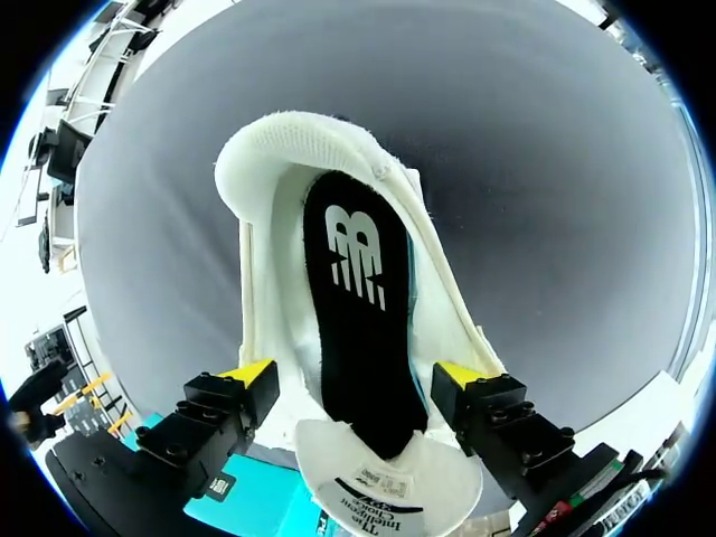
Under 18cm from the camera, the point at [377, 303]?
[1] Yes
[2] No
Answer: 1
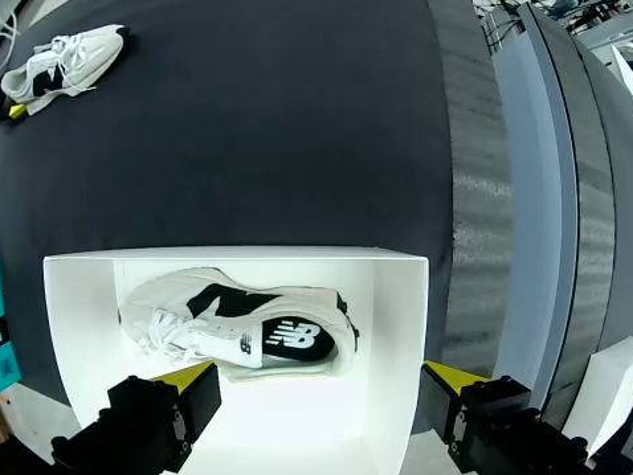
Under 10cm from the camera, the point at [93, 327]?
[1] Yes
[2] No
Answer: 2
